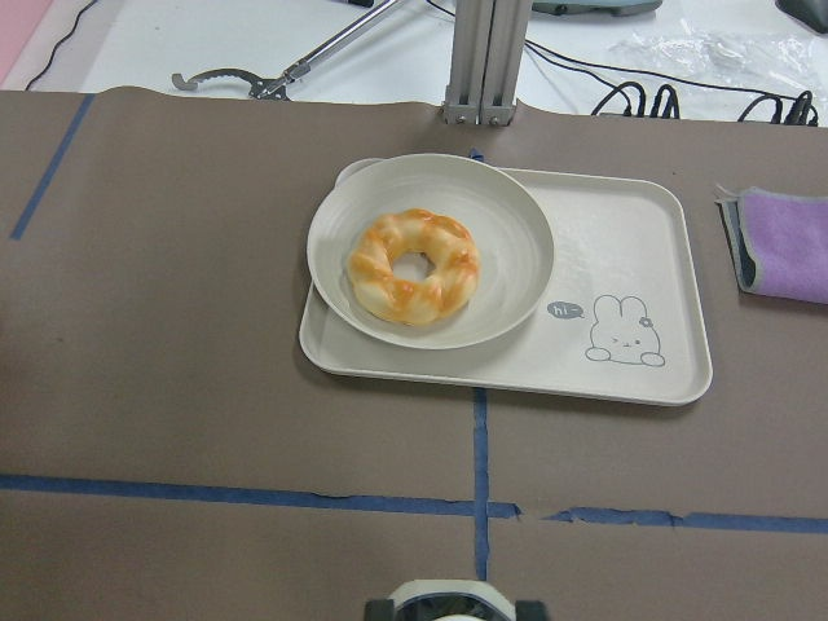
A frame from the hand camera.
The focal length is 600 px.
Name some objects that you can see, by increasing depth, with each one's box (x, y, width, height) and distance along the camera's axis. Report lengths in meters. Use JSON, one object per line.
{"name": "bread ring", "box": [347, 208, 133, 118], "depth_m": 0.472}
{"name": "white tray", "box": [299, 169, 413, 236], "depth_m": 0.478}
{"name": "purple cloth", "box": [721, 188, 107, 116], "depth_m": 0.509}
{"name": "white plate", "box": [307, 154, 247, 195], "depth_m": 0.512}
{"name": "clear plastic bag", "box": [608, 28, 220, 94], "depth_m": 0.833}

